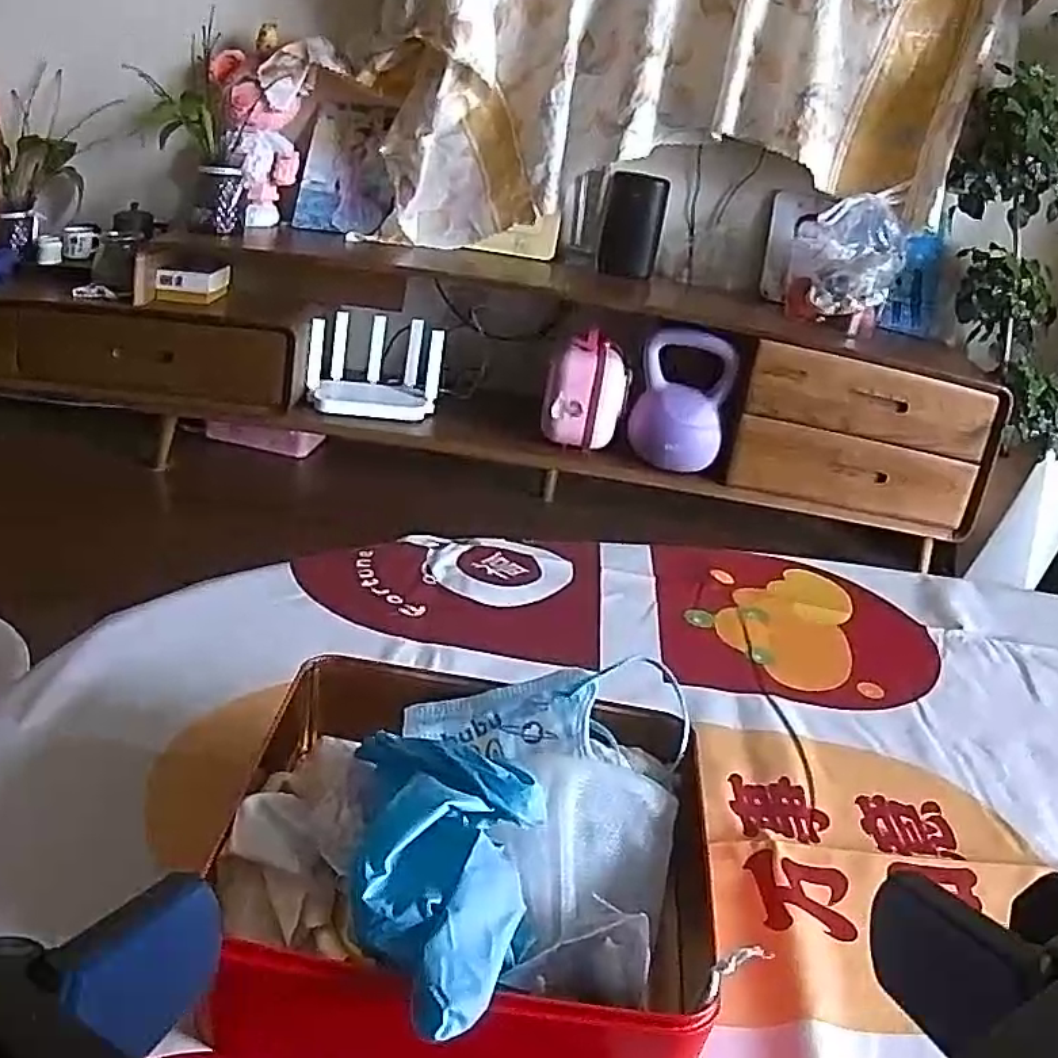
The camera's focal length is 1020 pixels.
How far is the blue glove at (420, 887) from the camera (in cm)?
33.2
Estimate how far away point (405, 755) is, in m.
0.36
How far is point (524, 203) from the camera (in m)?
1.83
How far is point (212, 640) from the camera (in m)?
0.57
